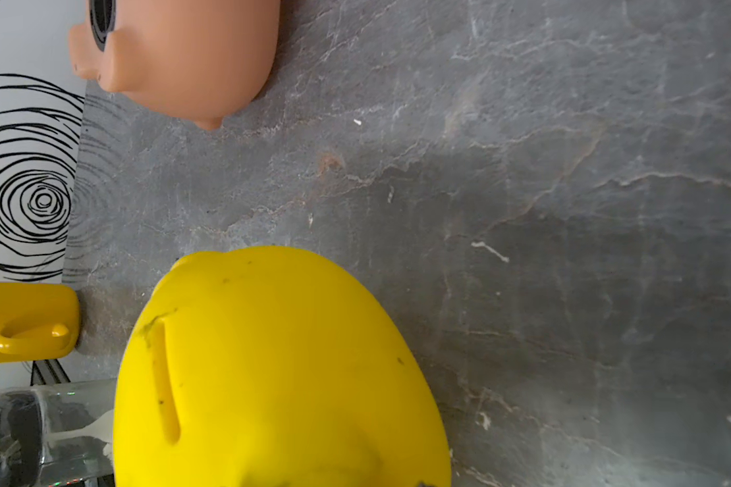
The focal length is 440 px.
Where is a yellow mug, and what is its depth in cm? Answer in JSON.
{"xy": [20, 318], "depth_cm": 45.7}
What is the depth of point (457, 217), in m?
0.174
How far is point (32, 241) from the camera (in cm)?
62.3
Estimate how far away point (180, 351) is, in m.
0.112
